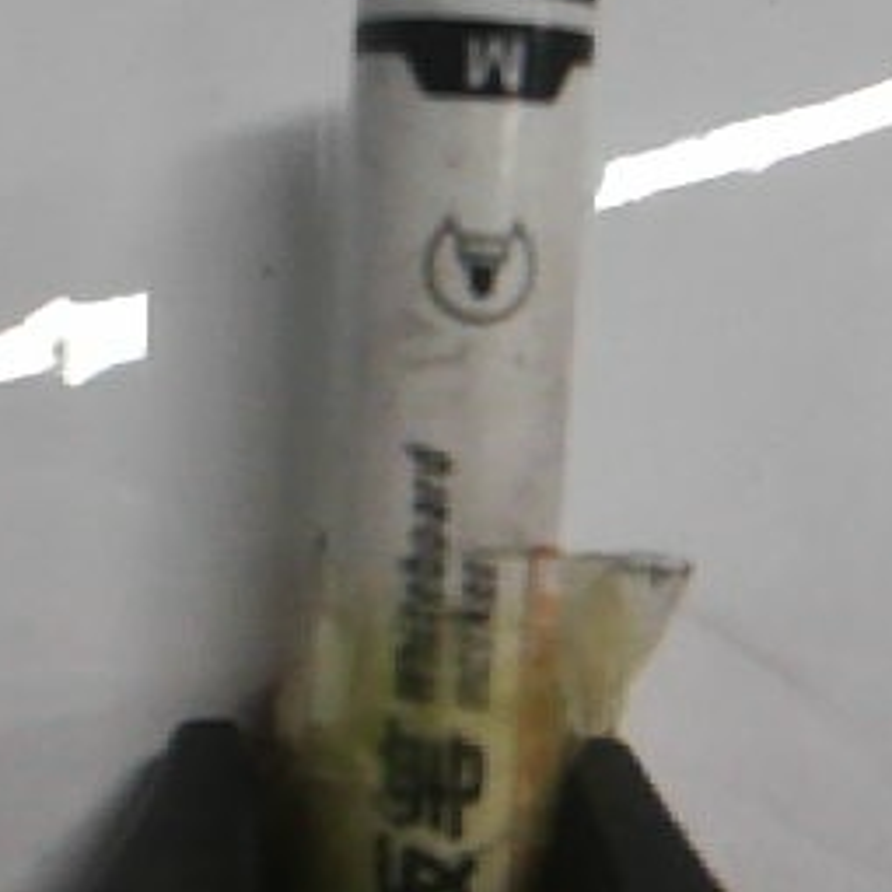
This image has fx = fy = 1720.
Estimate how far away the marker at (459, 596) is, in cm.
9.9
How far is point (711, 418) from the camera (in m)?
0.14
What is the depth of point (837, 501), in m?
0.14
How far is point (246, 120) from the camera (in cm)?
12.0
